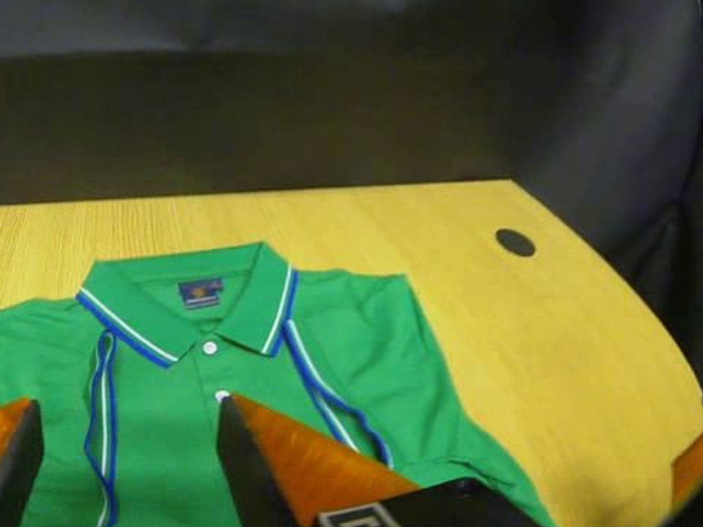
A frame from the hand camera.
1. Not the pixel distance, the real one: how far is the spot at (x=464, y=491) from the spot at (x=109, y=83)?
Options: 8 inches | 15 inches | 27 inches
15 inches
2. The spot at (x=52, y=471) — depth?
Options: 13 inches | 7 inches
7 inches
3. Which is the closer of the two, the spot at (x=351, y=248) or the spot at (x=239, y=342)?
Options: the spot at (x=239, y=342) | the spot at (x=351, y=248)
the spot at (x=239, y=342)
4. Tell me by how much the spot at (x=357, y=264) is farther from the camera than the spot at (x=464, y=491).
Options: 7 inches | 12 inches | 19 inches | 31 inches
12 inches
